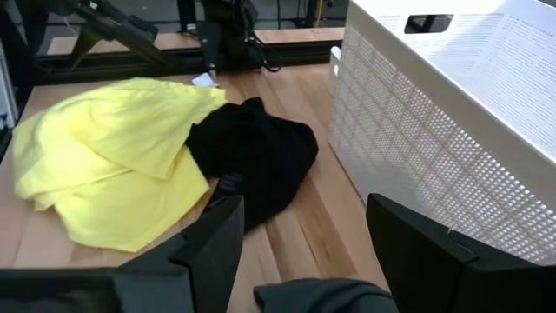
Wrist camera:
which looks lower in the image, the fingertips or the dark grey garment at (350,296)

The dark grey garment at (350,296).

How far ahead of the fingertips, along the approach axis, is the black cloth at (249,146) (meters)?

0.275

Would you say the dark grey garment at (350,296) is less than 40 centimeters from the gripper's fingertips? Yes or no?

Yes.

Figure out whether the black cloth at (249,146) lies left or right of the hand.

left

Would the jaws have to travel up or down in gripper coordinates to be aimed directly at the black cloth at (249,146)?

down

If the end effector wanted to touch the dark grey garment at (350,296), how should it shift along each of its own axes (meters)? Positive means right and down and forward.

0.051, 0.156, 0.101

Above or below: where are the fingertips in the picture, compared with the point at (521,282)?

Above.

